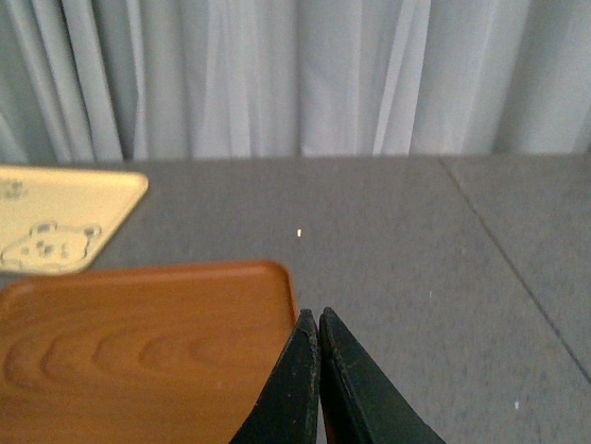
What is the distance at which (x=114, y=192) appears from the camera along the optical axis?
2.012 ft

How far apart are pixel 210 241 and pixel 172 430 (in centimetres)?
24.2

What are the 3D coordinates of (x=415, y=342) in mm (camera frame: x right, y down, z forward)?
(110, 111, 391)

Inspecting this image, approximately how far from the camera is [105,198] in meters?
0.598

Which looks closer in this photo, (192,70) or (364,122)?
(192,70)

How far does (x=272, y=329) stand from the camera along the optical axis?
400 millimetres

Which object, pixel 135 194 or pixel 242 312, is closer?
pixel 242 312

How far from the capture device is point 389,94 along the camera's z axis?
63.2 centimetres

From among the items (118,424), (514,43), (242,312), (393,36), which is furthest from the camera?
(514,43)

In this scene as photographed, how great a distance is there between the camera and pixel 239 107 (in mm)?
649

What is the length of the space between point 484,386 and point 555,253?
0.774 ft

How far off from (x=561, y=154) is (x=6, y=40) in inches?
35.58

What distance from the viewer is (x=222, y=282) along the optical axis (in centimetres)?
45.4

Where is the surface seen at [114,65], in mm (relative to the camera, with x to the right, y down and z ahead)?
(-272, -234, 623)

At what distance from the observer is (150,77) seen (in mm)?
629

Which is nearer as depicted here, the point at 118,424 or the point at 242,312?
the point at 118,424

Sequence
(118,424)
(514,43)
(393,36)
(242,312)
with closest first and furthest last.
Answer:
(118,424) → (242,312) → (393,36) → (514,43)

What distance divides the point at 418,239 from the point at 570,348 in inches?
7.60

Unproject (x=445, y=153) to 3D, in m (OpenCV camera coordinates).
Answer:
(0.249, -0.114, 0.711)

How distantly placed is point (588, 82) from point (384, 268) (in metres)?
0.460

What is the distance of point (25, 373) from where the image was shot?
35.6 centimetres

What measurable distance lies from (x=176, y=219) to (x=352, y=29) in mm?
347

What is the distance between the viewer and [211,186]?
2.083ft
